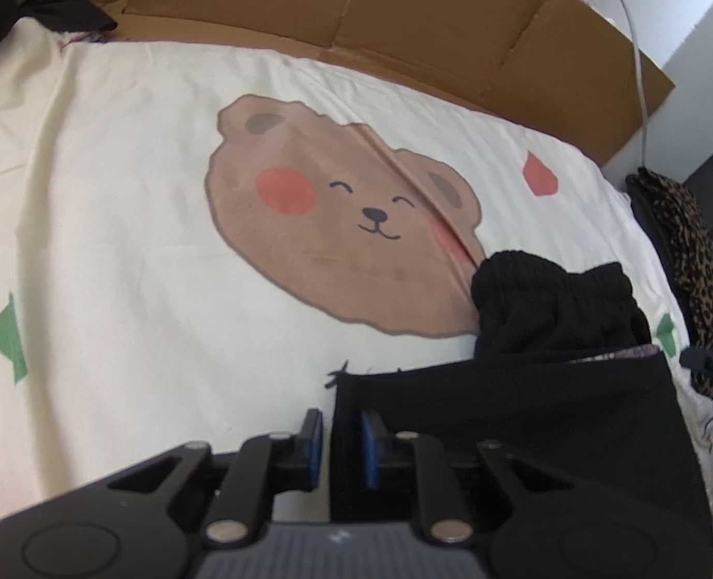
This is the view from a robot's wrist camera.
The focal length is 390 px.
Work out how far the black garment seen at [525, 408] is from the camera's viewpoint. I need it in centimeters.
15.7 cm
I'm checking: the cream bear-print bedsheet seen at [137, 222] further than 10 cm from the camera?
yes
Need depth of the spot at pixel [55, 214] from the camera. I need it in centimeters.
15.7 cm
